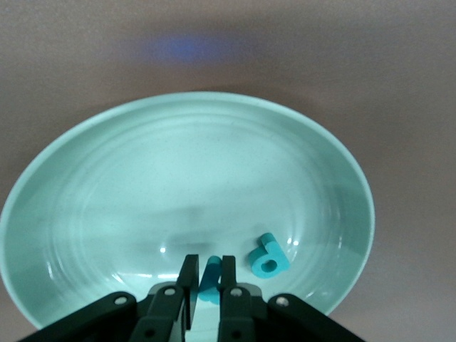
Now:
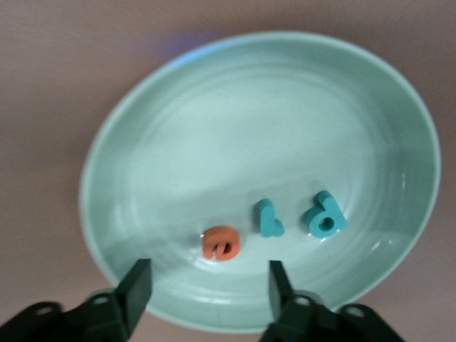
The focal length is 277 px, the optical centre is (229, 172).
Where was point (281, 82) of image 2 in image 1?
[223, 131]
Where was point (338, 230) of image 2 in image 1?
[280, 272]
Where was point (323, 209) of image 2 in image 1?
[266, 252]
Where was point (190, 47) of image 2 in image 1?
[131, 90]
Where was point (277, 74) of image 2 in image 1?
[219, 124]
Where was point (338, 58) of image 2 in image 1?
[277, 116]
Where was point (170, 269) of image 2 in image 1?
hidden
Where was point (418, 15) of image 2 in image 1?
[358, 77]
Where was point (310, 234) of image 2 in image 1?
[253, 275]
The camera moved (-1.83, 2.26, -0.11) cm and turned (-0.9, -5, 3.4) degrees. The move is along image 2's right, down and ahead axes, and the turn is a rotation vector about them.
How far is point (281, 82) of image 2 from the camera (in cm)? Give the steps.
Match in image 1: (223, 131)
Lens distortion: small
With the camera's turn undone = (223, 131) rotated by (0.9, 5, -3.4) degrees = (245, 126)
Shift in y = 126 - 82 = 44 px
Pixels from centre = 126 - 172 = -46 px
Depth = (focal length * move down - pixels from centre * move ahead) / shift = (277 * 2.26 - (-46) * (-0.11)) / 44 = (626.02 - 5.06) / 44 = 620.96 / 44 = 14.1 cm
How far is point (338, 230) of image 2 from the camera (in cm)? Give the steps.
Match in image 1: (280, 272)
Lens distortion: small
With the camera's turn undone = (280, 272) rotated by (0.9, 5, -3.4) degrees = (311, 265)
Shift in y = 265 - 230 = 35 px
Pixels from centre = 265 - 172 = 93 px
Depth = (focal length * move down - pixels from centre * move ahead) / shift = (277 * 2.26 - 93 * (-0.11)) / 35 = (626.02 - (-10.23)) / 35 = 636.25 / 35 = 18.2 cm
